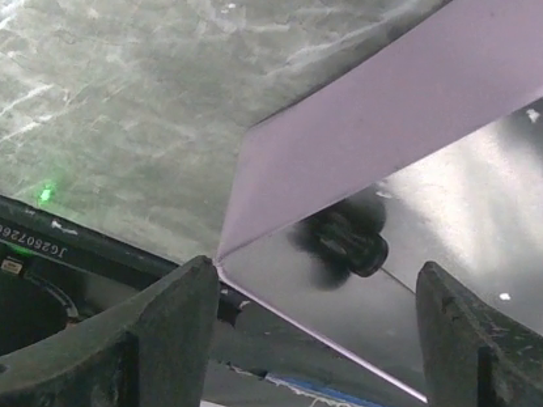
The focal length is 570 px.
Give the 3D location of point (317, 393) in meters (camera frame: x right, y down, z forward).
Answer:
(0.028, 0.113, 0.336)

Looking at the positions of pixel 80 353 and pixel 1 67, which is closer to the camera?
pixel 80 353

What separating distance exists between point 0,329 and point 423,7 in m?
0.19

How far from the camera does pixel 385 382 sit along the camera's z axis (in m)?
0.33

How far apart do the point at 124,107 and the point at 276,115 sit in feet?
0.16

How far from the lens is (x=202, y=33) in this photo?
0.534 feet

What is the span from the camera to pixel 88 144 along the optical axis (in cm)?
20.3

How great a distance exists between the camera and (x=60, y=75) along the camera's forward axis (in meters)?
0.18

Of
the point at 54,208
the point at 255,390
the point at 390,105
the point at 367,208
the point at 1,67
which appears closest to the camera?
the point at 390,105

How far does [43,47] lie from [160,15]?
0.04m

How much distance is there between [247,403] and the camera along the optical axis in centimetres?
35.9

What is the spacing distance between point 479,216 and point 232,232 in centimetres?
10.1

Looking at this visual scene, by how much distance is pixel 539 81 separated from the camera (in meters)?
0.10

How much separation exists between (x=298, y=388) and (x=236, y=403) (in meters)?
0.05

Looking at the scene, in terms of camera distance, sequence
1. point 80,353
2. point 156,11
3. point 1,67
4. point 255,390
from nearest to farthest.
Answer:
point 80,353 → point 156,11 → point 1,67 → point 255,390

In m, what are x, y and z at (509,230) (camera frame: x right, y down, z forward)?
(0.093, 0.011, 0.211)

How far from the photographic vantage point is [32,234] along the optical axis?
24.1cm

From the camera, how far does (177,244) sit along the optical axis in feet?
0.80

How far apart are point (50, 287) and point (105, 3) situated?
5.01 inches

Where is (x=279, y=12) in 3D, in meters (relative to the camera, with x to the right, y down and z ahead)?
(0.003, -0.052, 0.154)

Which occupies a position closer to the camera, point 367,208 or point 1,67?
point 1,67

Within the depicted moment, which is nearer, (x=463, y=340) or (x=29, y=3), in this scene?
(x=463, y=340)

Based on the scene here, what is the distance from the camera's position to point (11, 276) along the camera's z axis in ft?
0.76
